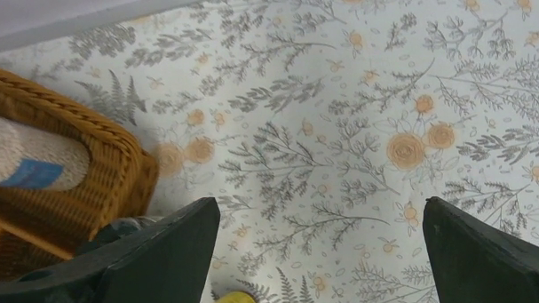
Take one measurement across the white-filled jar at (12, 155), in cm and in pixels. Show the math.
Physical span: about 5.5 cm
Endpoints: (10, 185), (15, 122)
Span in the image = sqrt((15 - 10)^2 + (185 - 122)^2) = 63 px
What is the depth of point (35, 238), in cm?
35.3
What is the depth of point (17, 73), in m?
0.45
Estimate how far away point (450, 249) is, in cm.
11.7
